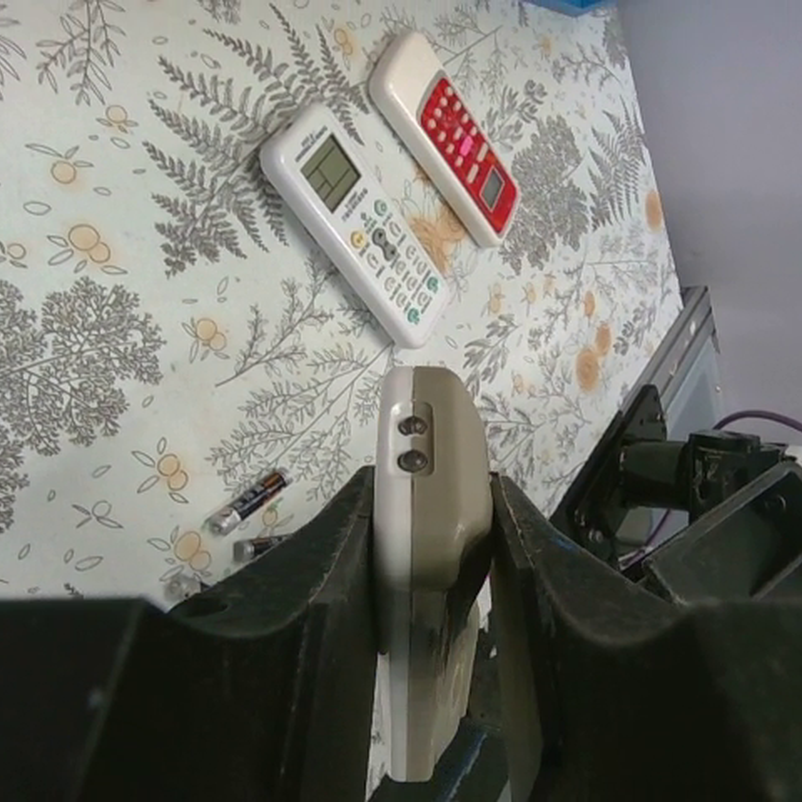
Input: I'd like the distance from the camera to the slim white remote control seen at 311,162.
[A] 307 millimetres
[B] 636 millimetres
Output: [A] 307 millimetres
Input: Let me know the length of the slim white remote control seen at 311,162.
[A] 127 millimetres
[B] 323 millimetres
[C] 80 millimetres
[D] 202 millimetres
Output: [A] 127 millimetres
